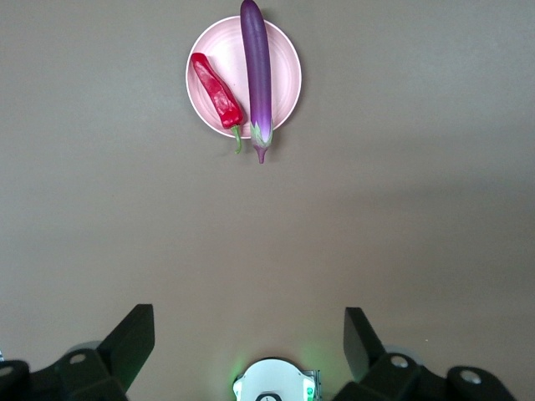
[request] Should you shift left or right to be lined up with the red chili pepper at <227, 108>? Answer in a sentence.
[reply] To center on the red chili pepper at <227, 108>, the arm must translate left.
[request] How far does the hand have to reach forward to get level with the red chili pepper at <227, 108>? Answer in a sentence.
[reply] The fingertips would come level with the red chili pepper at <227, 108> after a forward move of 398 mm.
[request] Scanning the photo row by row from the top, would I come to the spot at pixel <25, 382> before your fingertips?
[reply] No.
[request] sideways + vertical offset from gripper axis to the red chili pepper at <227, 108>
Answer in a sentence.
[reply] The sideways and vertical offset from the gripper's axis to the red chili pepper at <227, 108> is 62 mm left and 189 mm up.
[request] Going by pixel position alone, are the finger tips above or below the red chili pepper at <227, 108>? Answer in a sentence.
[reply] In the photo, the finger tips are below the red chili pepper at <227, 108>.
